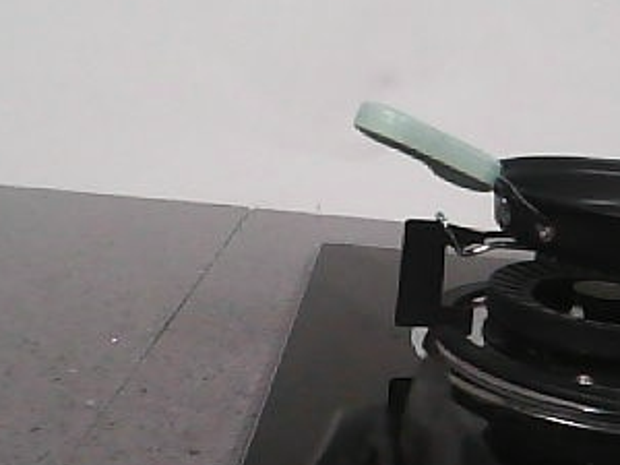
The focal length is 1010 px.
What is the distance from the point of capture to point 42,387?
42.5 centimetres

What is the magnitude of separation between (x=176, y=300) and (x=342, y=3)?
27.6 centimetres

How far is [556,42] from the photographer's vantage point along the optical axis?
707mm

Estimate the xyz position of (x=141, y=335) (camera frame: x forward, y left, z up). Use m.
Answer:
(0.489, 0.079, -0.049)

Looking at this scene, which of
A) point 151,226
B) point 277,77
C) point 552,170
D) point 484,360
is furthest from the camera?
point 277,77

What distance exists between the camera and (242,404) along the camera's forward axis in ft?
1.37

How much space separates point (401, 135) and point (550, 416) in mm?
127

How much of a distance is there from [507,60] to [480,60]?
0.75 inches

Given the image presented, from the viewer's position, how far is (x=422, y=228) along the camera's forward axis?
0.44 metres

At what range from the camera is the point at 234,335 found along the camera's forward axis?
0.50 m

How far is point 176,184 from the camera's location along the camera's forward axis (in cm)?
76.1

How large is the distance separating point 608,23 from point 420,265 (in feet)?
1.11

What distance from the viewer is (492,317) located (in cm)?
45.5

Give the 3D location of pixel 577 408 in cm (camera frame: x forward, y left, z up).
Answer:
(39.5, -10.7, -7.0)

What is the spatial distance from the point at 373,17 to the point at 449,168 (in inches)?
13.48

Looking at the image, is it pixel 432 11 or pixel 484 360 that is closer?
pixel 484 360

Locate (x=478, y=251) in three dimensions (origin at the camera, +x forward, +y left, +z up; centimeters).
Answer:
(44.8, -7.5, -0.8)

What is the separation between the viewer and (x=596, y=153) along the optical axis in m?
0.72

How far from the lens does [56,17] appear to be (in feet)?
2.41

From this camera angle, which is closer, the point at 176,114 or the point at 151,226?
the point at 151,226

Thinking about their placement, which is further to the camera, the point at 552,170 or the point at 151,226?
the point at 151,226

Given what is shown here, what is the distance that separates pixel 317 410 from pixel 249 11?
38.9cm

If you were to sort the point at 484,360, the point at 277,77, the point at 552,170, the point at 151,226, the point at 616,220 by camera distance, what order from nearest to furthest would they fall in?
the point at 616,220 → the point at 484,360 → the point at 552,170 → the point at 151,226 → the point at 277,77
